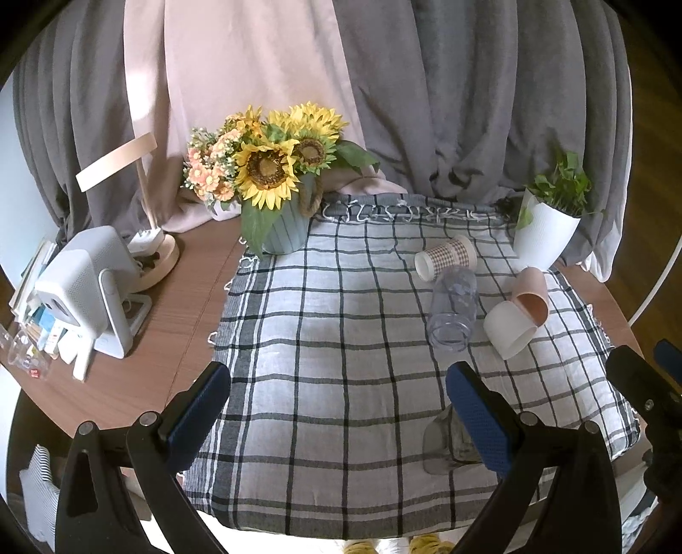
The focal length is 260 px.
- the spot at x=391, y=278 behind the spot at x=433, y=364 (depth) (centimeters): 12.1
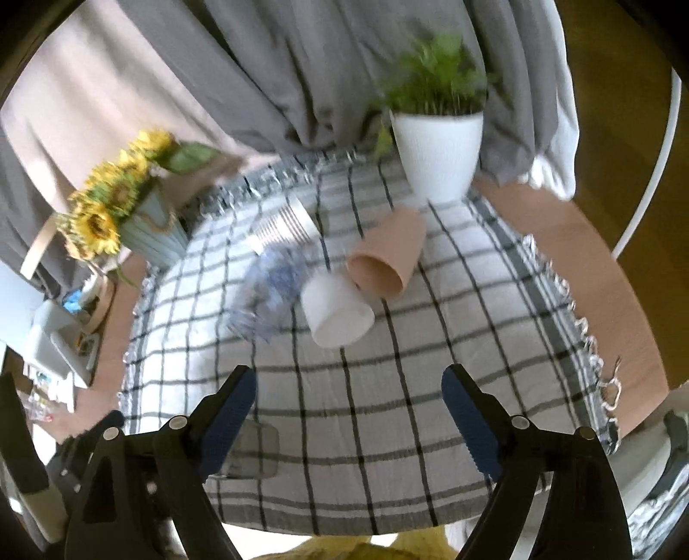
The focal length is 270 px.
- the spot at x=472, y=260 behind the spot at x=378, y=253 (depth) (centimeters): 4.6
